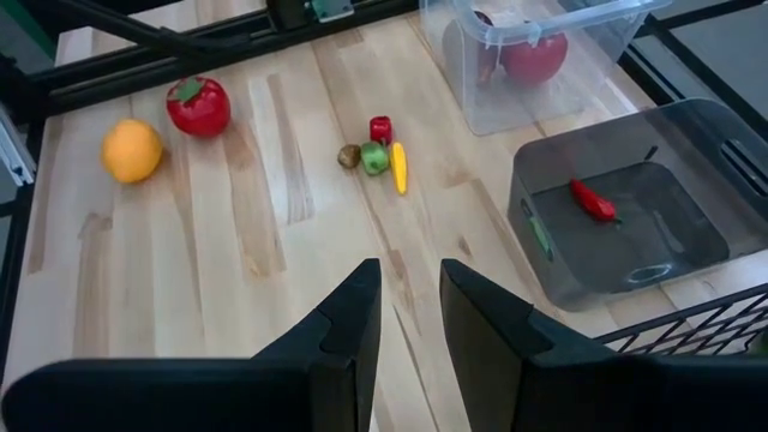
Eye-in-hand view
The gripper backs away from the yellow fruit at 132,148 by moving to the right.
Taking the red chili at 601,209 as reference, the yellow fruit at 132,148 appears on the left side in the photo.
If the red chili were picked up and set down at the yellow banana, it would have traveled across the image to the left.
